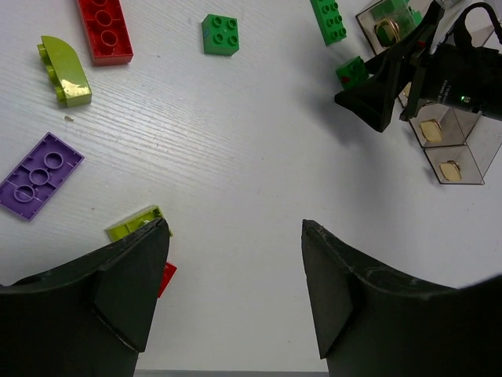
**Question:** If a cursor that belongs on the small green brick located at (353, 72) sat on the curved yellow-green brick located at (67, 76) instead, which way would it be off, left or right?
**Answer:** left

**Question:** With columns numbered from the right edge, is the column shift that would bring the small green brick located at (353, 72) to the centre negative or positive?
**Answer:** positive

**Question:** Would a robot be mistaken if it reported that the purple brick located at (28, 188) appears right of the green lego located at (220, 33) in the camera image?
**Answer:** yes

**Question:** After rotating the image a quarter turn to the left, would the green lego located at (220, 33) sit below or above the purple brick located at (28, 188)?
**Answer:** above

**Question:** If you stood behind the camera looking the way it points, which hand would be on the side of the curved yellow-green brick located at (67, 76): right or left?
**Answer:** left

